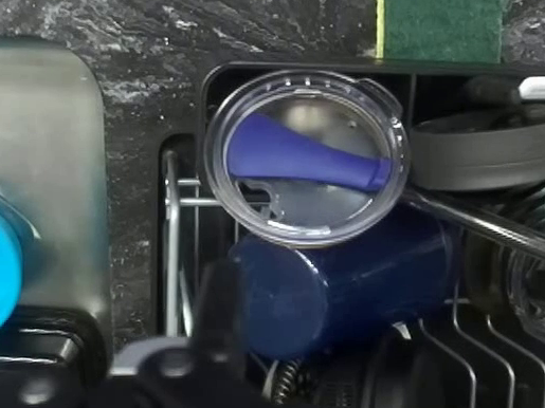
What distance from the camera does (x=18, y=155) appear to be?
61.9 cm

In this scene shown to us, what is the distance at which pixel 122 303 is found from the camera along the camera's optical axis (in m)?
0.528

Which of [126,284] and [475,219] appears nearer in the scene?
[475,219]

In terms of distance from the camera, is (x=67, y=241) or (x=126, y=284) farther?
(x=67, y=241)

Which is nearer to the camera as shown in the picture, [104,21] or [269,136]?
[269,136]

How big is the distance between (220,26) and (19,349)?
1.035ft

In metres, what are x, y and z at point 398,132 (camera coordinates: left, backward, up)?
(-0.055, -0.338, 0.031)

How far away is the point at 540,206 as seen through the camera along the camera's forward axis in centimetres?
34.7

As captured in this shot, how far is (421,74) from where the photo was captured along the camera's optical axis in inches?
13.87

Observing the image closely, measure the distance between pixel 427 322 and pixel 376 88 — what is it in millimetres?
187

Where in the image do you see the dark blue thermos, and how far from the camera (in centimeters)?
(328,289), 33.8 centimeters

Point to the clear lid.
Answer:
(306, 161)

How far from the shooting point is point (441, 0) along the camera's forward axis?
48.6 cm

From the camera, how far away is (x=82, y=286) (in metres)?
0.654

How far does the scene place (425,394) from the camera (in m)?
0.368

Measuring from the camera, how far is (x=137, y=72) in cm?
49.1

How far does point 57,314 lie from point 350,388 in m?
0.364

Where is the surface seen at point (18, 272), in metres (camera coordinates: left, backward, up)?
(0.193, -0.606, -0.052)

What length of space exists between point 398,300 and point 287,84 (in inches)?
4.90
